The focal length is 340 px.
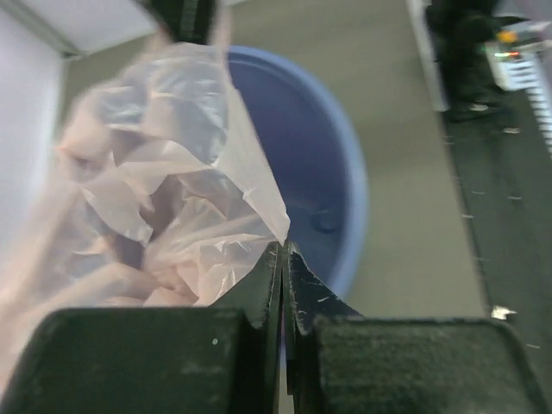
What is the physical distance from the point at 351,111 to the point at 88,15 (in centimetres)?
61.0

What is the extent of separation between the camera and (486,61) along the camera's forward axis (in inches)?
17.81

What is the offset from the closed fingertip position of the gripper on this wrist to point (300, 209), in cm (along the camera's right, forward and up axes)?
(2.7, 32.7, 1.7)

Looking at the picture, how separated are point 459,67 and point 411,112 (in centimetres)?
8.3

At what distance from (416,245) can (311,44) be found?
36.9cm

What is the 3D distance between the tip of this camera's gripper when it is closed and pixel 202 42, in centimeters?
22.8

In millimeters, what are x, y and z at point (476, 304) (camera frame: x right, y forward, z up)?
(230, 392, -113)

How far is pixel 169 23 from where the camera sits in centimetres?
27.7

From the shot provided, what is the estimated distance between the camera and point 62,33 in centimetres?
74.5

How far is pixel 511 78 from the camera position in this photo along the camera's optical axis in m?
0.45

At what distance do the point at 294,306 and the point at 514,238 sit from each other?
418mm

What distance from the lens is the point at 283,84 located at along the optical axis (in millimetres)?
247

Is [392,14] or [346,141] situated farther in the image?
[392,14]

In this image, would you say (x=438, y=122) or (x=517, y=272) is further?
(x=438, y=122)

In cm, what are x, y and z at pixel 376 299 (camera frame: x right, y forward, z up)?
(12.2, 42.5, -11.7)

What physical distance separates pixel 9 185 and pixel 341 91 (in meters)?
0.62

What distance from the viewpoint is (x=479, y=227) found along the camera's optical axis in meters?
0.41

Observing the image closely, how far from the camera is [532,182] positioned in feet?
1.33

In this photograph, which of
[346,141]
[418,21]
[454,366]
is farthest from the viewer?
[418,21]

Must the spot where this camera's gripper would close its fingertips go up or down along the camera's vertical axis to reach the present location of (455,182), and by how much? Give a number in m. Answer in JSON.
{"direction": "up", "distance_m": 0.052}

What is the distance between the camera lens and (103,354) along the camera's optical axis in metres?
0.03

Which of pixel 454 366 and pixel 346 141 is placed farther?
pixel 346 141

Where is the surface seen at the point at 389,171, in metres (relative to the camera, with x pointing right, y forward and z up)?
(0.151, 0.466, 0.050)

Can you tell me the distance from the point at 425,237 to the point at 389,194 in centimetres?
7.3

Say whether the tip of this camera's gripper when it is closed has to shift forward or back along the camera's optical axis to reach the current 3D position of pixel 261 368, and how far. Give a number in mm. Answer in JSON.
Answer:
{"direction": "back", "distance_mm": 93}

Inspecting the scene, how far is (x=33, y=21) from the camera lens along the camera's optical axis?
2.302ft

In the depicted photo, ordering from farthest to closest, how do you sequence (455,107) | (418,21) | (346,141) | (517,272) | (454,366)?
(418,21) → (455,107) → (517,272) → (346,141) → (454,366)
